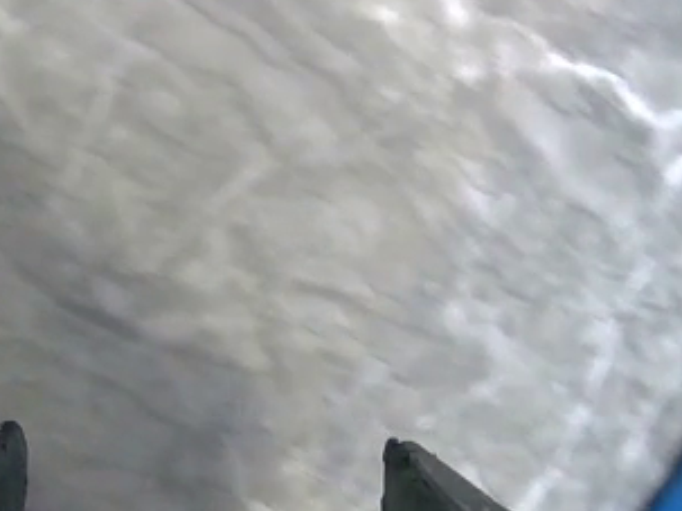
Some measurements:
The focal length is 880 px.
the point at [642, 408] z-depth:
286 millimeters
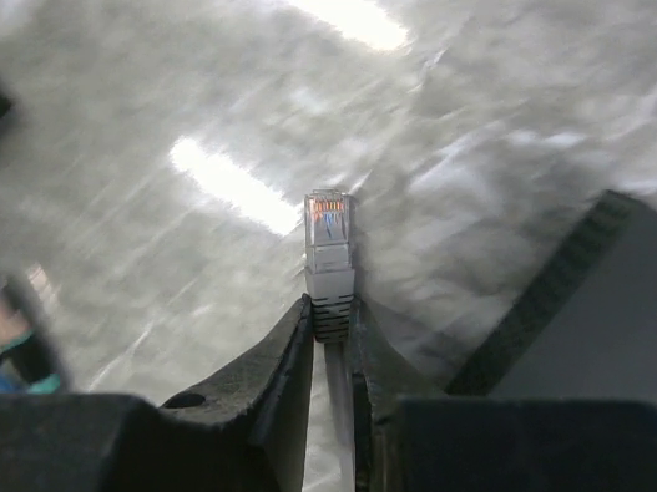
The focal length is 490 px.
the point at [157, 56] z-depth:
143 millimeters
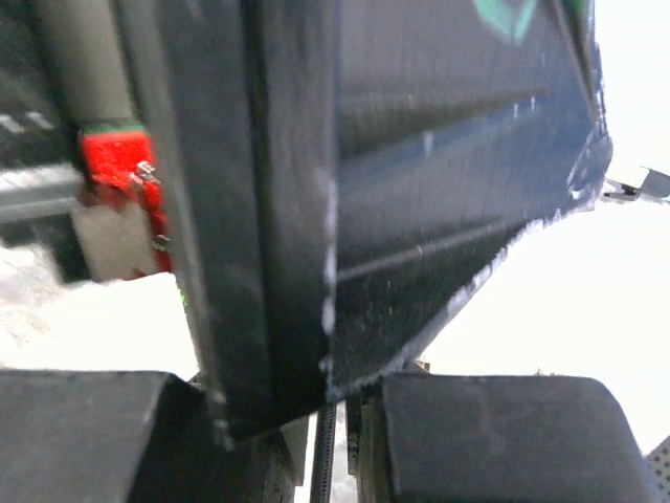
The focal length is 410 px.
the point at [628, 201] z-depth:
184 millimeters
